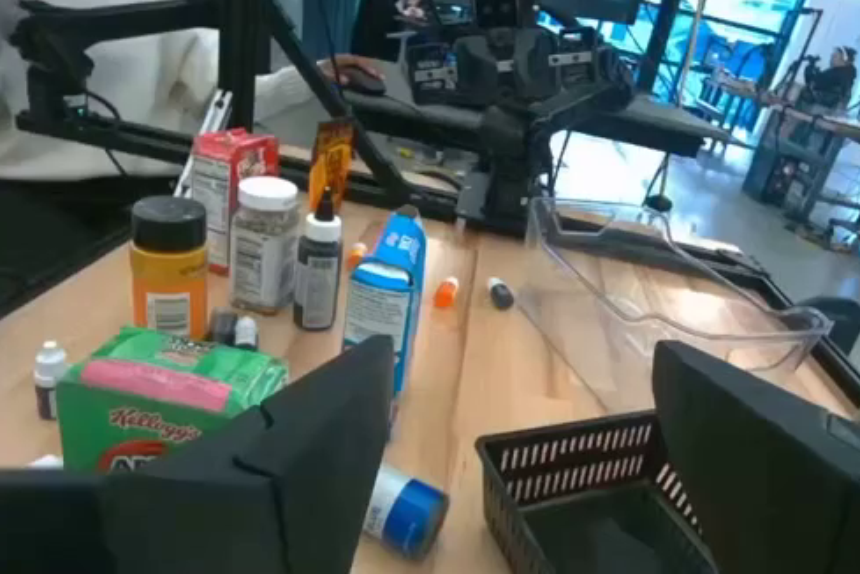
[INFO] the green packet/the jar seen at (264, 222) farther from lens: The jar.
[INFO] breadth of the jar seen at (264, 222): 4.8 centimeters.
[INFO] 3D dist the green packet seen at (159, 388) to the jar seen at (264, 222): 23.6 centimeters.
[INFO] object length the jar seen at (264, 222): 10.9 centimeters.
